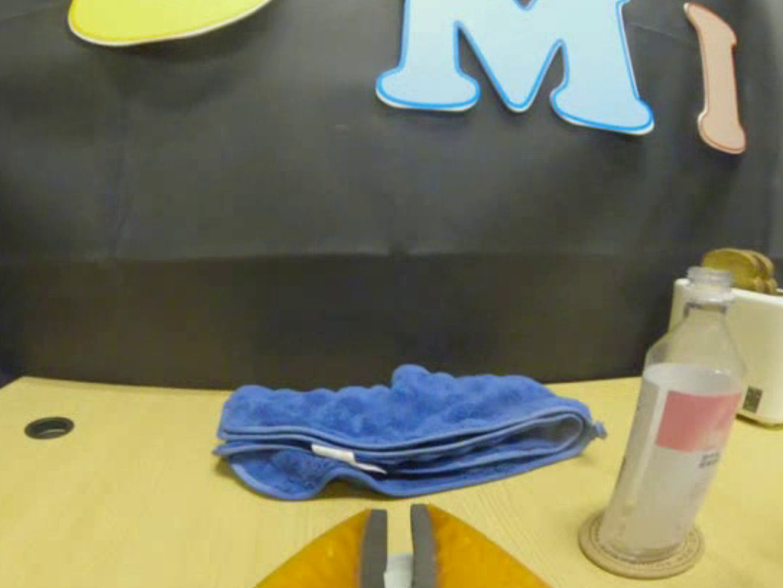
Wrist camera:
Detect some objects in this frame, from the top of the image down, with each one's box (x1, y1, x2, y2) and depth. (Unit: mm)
- clear plastic bottle: [597, 269, 745, 562]; 202 mm
- blue towel: [215, 366, 605, 498]; 389 mm

